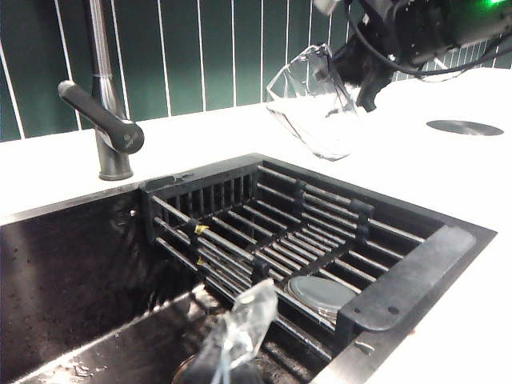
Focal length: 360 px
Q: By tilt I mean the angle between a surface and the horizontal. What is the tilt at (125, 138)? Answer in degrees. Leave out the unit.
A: 88
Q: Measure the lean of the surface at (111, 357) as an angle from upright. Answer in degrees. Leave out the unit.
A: 89
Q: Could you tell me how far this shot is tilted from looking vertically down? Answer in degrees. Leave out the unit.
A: 66
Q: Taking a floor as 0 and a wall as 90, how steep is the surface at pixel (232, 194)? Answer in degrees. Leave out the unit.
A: 90
